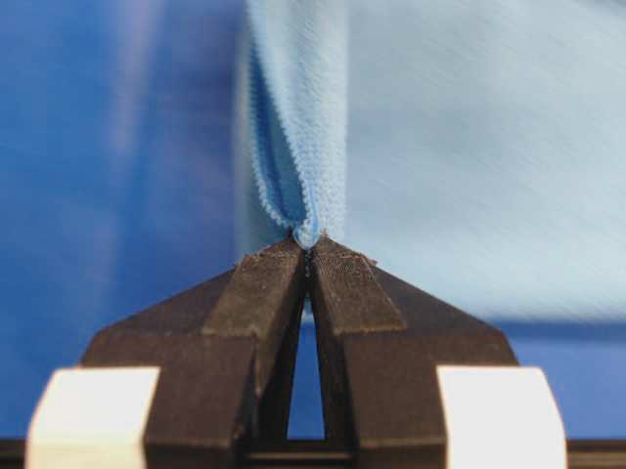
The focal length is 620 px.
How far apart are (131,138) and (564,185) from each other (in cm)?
17.3

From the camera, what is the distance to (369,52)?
0.241 m

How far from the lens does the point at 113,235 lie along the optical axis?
255 mm

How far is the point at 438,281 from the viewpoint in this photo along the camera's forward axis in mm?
220

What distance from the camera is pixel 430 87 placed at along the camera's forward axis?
23.7 centimetres

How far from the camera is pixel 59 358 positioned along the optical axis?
24.5 centimetres

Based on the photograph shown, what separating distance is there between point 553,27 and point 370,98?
0.240 feet

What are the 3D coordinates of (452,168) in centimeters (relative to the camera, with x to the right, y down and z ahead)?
(5.5, -2.3, 22.9)

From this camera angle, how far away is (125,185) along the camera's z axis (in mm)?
260

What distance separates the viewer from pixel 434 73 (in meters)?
0.238

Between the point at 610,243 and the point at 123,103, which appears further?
the point at 123,103

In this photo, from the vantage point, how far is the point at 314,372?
0.743 feet

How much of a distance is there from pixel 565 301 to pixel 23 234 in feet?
0.704

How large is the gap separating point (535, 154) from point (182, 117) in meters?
0.142

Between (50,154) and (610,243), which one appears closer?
(610,243)

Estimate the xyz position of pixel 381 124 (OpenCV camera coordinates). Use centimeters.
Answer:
(3.0, -4.0, 23.7)

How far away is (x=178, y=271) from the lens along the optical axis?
246mm

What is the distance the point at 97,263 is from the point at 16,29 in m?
0.126

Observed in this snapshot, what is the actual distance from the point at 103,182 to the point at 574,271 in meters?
0.187

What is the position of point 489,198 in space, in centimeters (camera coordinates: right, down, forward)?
(6.7, -1.1, 22.3)
